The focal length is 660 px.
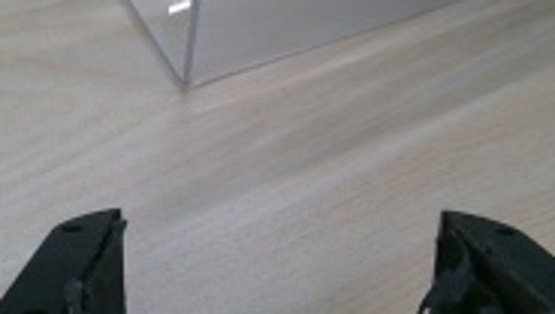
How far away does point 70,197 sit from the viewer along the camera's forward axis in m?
0.14

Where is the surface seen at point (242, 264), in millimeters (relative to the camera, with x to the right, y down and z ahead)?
(-8, 23, 136)

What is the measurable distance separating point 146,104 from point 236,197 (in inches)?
1.32

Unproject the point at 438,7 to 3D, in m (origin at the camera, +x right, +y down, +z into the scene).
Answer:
(0.046, -0.043, 0.200)

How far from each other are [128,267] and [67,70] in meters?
0.06

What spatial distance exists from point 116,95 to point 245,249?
0.169 ft

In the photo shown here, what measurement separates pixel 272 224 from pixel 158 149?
3.2 cm

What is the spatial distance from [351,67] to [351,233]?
0.170 feet

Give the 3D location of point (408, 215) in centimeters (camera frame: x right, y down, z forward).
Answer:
(3.0, 1.4, 15.3)

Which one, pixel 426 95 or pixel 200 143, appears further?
pixel 426 95

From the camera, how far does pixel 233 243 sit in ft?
0.46

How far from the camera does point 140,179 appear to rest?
0.470ft

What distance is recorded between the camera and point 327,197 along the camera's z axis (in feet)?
0.50

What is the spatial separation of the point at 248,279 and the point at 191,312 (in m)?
0.01

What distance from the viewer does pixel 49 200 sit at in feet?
0.44

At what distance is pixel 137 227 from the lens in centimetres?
13.6

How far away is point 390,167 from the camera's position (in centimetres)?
16.1

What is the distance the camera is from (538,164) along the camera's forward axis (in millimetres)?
171

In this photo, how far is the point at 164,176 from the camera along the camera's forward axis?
0.14 metres
